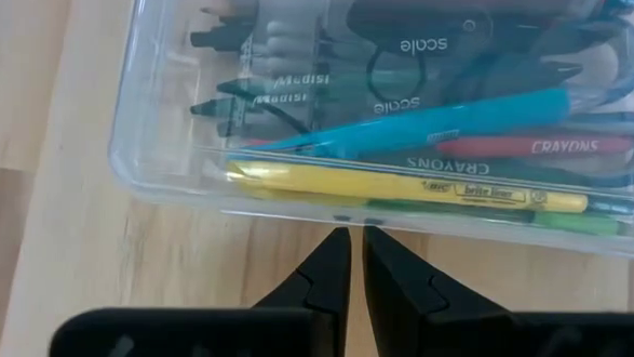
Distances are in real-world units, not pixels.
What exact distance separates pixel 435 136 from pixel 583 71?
0.240 feet

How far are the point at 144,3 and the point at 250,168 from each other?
9.9 cm

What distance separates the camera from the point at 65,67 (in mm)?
162

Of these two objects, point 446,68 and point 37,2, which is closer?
point 446,68

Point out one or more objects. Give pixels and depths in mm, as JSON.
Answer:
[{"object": "blue pen", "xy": [452, 121], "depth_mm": 135}, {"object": "yellow pen", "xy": [410, 185], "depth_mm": 135}]

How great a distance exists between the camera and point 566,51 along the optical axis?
144 mm

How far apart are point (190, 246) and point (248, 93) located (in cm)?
6.9

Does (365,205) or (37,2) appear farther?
(37,2)

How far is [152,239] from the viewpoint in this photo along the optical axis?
0.152 meters

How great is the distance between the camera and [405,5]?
0.142 m

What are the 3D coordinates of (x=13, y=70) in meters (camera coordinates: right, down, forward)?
(-0.138, -0.049, 0.162)

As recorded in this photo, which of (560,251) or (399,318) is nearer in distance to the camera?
(399,318)

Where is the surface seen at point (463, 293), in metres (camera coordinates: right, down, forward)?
(0.027, 0.021, 0.064)

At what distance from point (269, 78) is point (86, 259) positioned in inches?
4.33

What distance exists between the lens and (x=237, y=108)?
0.465ft

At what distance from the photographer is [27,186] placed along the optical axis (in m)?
0.156

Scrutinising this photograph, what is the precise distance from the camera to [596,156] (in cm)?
14.0

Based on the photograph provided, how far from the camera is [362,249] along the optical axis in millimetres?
101
